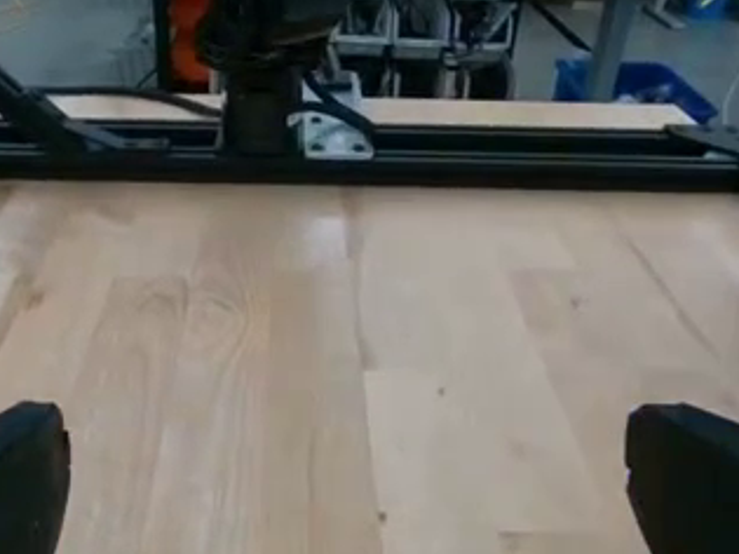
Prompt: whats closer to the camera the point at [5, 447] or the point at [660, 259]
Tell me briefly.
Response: The point at [5, 447] is in front.

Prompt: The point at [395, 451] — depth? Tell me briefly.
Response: Looks like 337 millimeters.

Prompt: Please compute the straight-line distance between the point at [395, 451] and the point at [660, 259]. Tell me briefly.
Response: About 248 millimeters, straight-line.

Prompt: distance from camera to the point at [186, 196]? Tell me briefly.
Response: Around 523 millimeters.

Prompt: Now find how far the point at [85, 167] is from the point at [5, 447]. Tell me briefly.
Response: I get 486 millimeters.

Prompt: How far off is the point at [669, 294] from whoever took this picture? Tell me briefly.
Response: Approximately 464 millimeters.

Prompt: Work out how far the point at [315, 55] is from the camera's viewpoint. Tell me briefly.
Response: The depth is 526 millimeters.

